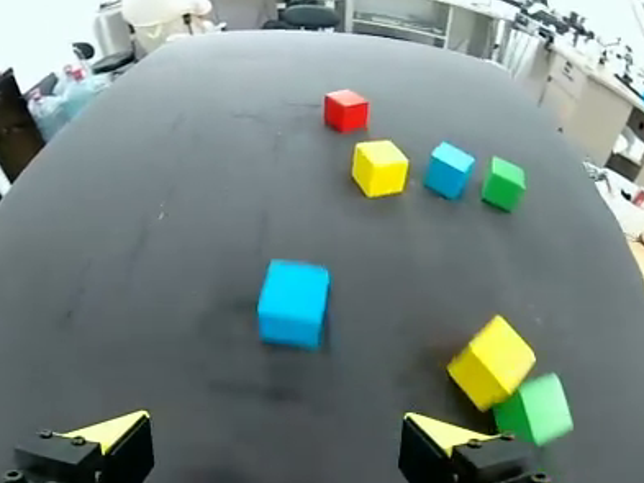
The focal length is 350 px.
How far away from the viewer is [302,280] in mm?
169

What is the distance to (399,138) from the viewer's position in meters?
0.327

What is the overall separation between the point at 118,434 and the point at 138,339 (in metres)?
0.112

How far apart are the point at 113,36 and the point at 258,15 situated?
1.145 metres

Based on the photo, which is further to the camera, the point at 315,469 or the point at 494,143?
the point at 494,143

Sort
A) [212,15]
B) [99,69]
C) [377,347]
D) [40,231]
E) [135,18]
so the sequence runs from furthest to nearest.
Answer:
[212,15] > [99,69] > [135,18] > [40,231] > [377,347]

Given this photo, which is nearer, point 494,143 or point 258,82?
point 494,143

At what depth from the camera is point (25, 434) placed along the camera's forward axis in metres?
0.117

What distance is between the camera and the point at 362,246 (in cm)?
22.8

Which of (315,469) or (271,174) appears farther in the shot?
(271,174)

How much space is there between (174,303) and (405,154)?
235 mm

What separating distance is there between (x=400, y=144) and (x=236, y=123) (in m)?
0.162

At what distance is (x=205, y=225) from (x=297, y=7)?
1.925 metres

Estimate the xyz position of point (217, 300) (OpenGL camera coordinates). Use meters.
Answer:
(-0.061, -0.034, -0.192)

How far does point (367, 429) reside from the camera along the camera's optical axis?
0.150 m

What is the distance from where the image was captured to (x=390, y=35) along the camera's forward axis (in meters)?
2.373

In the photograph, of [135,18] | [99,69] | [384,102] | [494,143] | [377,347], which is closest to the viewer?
[377,347]

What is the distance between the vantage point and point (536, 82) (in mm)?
2032

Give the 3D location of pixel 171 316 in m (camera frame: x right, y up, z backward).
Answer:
(-0.086, -0.042, -0.182)

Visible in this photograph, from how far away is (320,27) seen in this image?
67.87 inches

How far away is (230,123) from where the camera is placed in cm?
32.9

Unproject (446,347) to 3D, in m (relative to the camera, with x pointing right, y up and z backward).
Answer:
(0.073, -0.058, -0.183)

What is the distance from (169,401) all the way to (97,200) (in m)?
0.191
